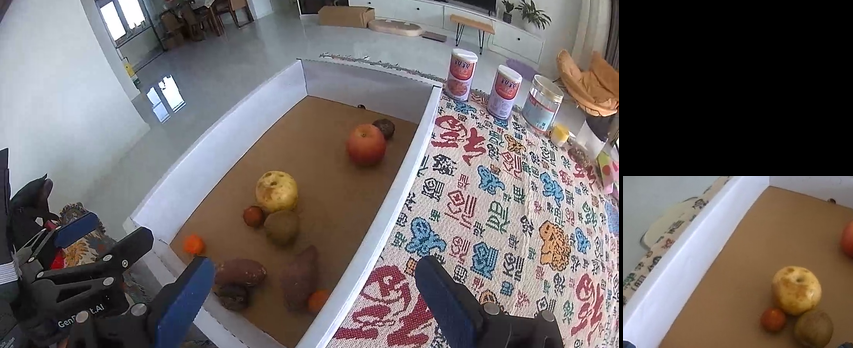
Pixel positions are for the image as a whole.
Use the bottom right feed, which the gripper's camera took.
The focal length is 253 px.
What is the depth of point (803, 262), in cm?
38.8
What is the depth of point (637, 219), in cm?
139.7
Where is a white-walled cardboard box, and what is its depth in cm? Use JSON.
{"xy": [696, 232], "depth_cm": 30.1}
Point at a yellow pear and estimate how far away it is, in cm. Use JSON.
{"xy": [795, 289], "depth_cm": 28.8}
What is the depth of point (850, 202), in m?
0.467
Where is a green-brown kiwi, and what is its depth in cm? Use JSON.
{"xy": [813, 329], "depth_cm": 27.6}
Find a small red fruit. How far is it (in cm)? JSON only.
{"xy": [773, 319], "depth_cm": 30.1}
